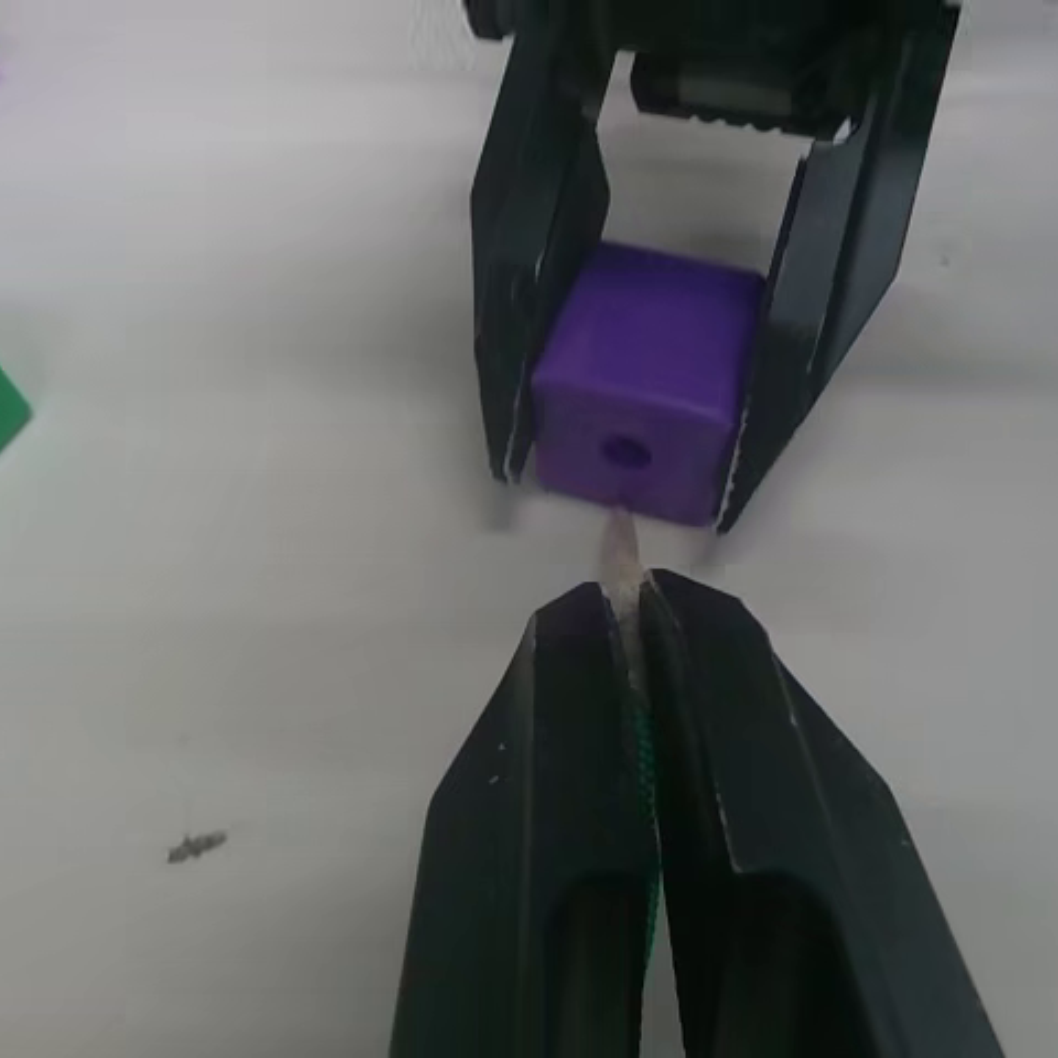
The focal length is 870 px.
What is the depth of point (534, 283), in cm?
12.4
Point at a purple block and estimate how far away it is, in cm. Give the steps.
Location: (646, 408)
Opposite edges: (612, 506), (670, 257)
Span in pixels = sqrt((670 - 612)^2 + (506 - 257)^2) = 256 px
Real span: about 4.1 cm
Depth = focal length * real span / span in pixels = 870 * 4.1 / 256 = 13.9 cm
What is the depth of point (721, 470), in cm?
13.2
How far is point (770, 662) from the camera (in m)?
0.07
